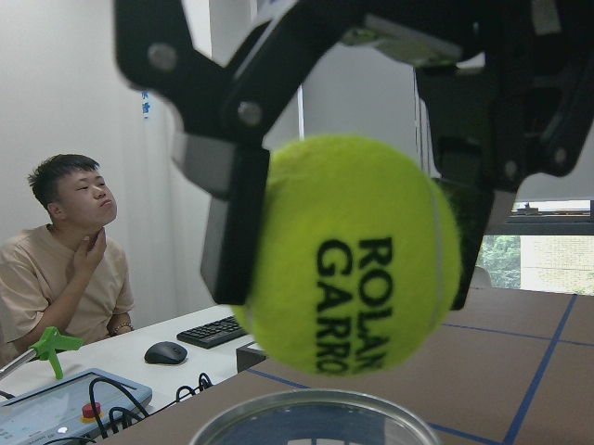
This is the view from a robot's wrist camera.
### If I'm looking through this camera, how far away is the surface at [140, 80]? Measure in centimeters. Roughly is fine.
9 centimeters.

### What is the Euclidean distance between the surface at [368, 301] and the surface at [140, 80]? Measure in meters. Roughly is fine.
0.07 meters.

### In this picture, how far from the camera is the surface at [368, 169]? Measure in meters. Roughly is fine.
0.11 meters.

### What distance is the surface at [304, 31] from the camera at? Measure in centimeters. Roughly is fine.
9 centimeters.

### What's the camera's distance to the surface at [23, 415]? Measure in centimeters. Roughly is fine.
74 centimeters.

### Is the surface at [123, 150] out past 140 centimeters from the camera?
Yes.

